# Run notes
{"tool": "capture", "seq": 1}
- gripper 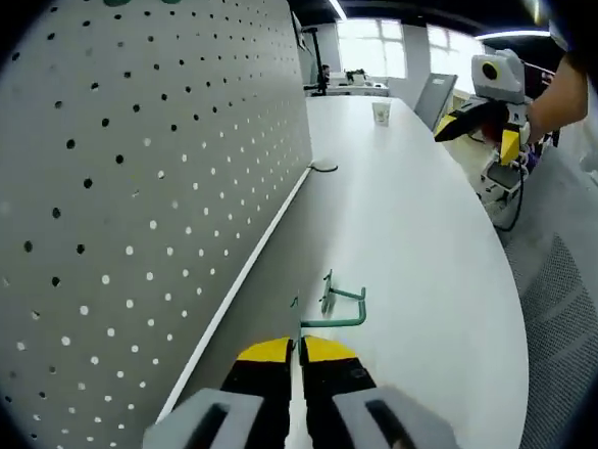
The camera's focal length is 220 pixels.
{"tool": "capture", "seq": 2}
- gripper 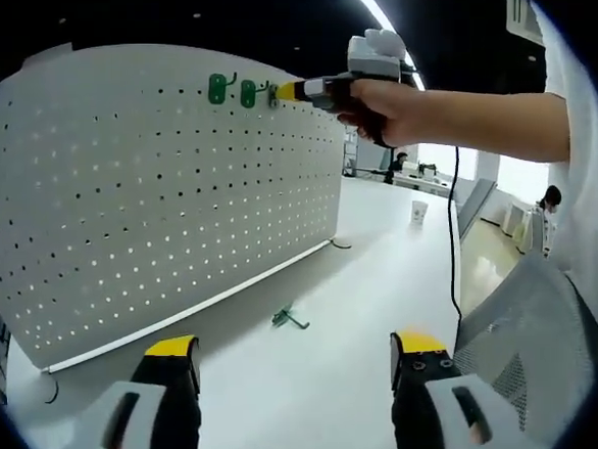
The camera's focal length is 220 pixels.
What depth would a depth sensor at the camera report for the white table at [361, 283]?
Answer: 15.4 in
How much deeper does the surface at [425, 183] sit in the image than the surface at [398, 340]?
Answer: 115.2 in
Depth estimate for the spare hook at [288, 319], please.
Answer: 11.6 in
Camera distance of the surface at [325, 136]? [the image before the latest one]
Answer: 24.7 in
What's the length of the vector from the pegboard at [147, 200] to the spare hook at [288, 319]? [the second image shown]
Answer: 9.8 in
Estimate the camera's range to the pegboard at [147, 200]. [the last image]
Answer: 8.0 in
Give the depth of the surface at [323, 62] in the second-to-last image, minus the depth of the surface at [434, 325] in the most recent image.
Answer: 154.1 in
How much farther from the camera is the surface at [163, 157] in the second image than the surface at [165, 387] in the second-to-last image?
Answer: 3.2 in
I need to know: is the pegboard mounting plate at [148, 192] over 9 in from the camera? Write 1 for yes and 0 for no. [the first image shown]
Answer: 0
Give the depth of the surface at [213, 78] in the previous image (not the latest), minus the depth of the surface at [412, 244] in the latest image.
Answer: -16.8 in
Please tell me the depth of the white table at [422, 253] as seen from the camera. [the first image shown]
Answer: 9.3 in
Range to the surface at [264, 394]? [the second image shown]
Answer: 7.0 in
